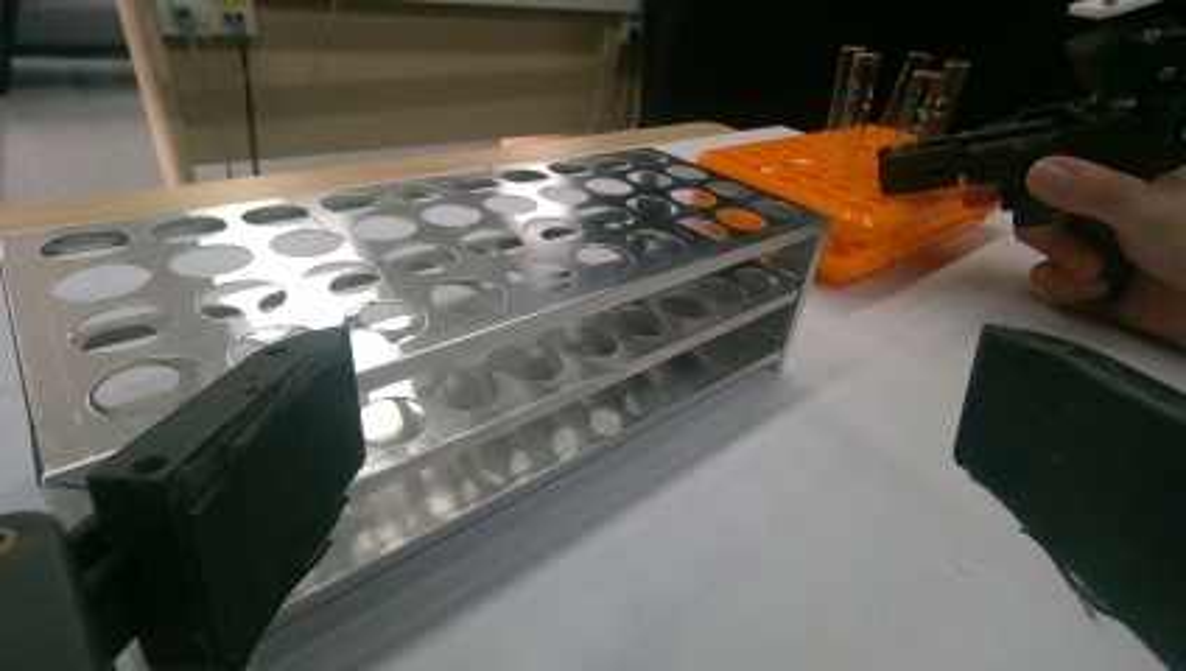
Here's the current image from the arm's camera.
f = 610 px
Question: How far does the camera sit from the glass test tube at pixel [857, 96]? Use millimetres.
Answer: 387 mm

